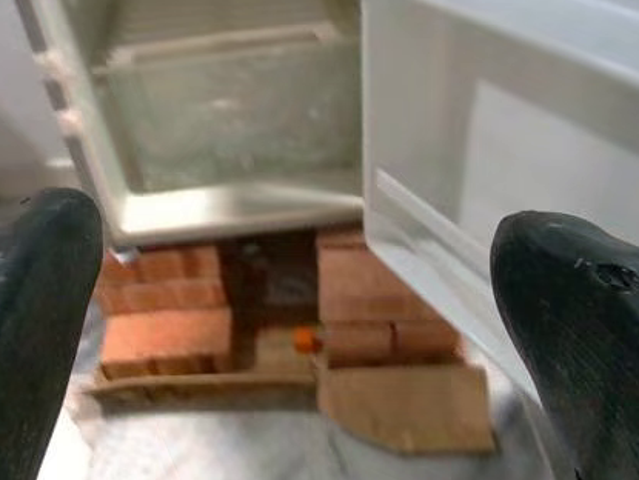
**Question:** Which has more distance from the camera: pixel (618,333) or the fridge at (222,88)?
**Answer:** the fridge at (222,88)

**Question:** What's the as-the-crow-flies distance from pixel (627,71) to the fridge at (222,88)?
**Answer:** about 54.8 cm

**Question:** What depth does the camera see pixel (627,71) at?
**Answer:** about 42.3 cm

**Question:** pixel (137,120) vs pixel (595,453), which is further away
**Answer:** pixel (137,120)

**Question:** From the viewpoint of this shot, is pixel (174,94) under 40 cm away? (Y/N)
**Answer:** N

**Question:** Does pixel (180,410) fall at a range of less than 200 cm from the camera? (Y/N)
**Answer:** Y

